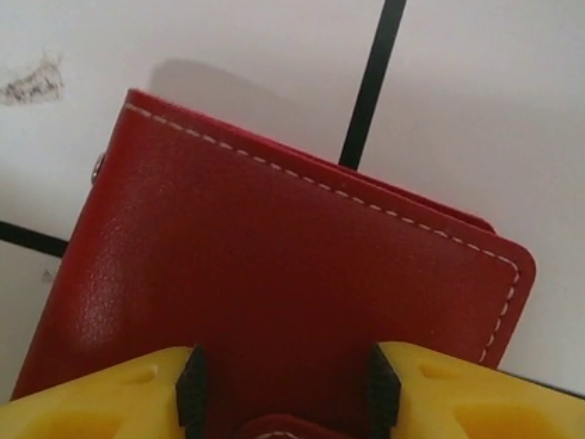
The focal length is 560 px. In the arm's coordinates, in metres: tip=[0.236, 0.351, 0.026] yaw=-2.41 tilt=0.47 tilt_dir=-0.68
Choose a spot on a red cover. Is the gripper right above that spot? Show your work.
Red cover: at (223, 240)
Spot straight below the gripper: (286, 374)
Offset right in the picture ≈ -0.010 m
Offset up in the picture ≈ 0.022 m
Picture right, in the arm's axes = (cos(yaw), sin(yaw)) = (cos(-2.41), sin(-2.41)) = (-0.744, -0.668)
Picture up, in the arm's axes = (-sin(yaw), cos(yaw)) = (0.668, -0.744)
Move = offset right · picture right + offset up · picture up = -0.010 · (-0.744, -0.668) + 0.022 · (0.668, -0.744) = (0.022, -0.010) m
Goal = tip + move = (0.236, 0.351) + (0.022, -0.010) = (0.258, 0.341) m
Distance to move = √(0.022² + (-0.010)²) = 0.024 m
Lined up (within 0.02 m)? 0.024 ≥ 0.02, so no
